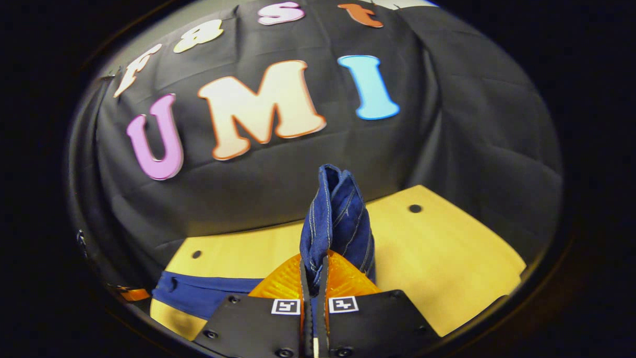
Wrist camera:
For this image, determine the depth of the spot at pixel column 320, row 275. 9.3 cm
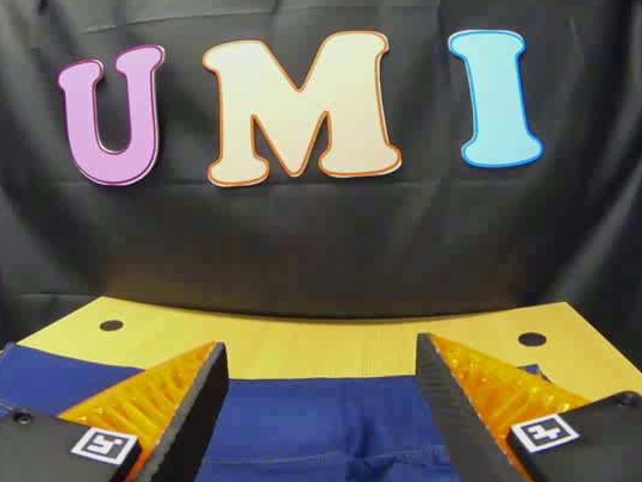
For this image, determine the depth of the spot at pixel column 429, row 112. 61.7 cm
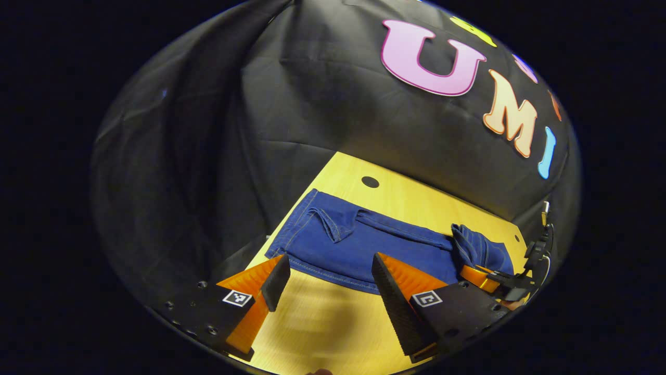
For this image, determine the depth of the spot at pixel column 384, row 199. 43.1 cm
